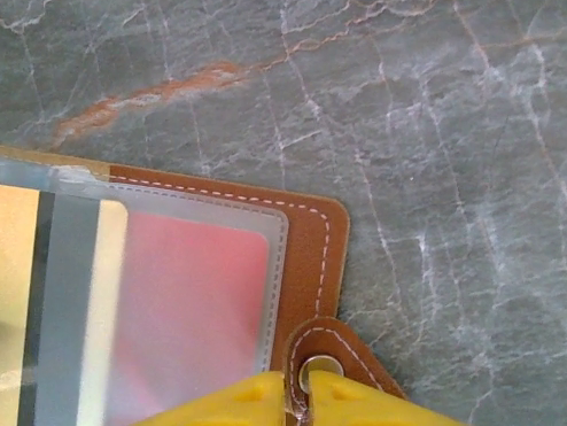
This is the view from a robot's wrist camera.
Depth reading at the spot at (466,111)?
3.4 in

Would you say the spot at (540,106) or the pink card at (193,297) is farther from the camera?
The pink card at (193,297)

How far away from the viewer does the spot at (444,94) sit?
3.5 in

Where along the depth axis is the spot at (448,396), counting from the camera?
3.6 in

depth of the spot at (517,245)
3.4 in

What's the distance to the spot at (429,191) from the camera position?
3.5 in

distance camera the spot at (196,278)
4.0 in

